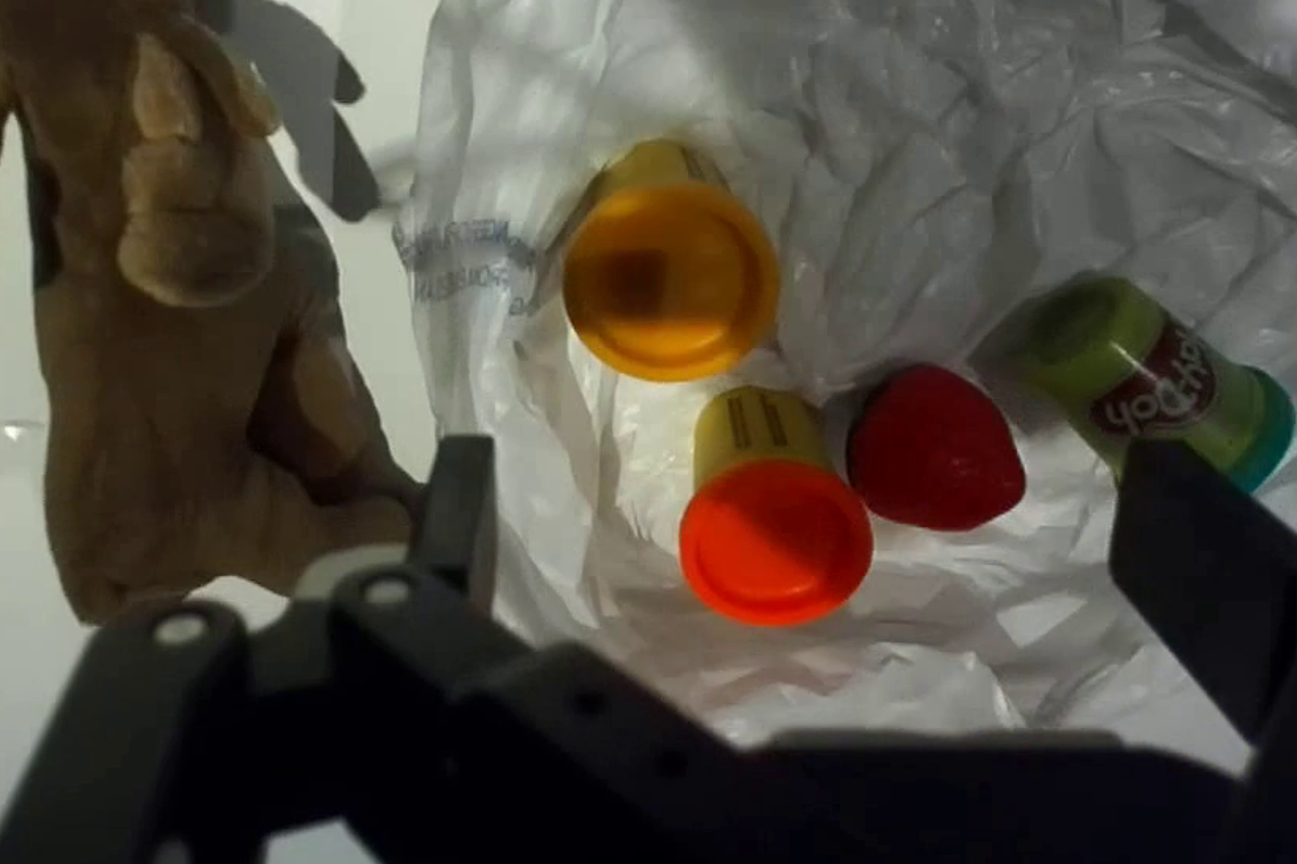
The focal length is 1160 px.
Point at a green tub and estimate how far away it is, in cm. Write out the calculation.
Location: (1142, 375)
Endpoints: (1104, 459), (1191, 331)
Size in pixels = √((1191 − 1104)² + (459 − 331)²) = 155 px
Actual size ≈ 4.0 cm
Depth = focal length × actual size ÷ size in pixels = 1160 × 4.0 ÷ 155 = 29.9 cm
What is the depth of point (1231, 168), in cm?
30.7
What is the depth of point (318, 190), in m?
0.32
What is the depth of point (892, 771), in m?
0.09
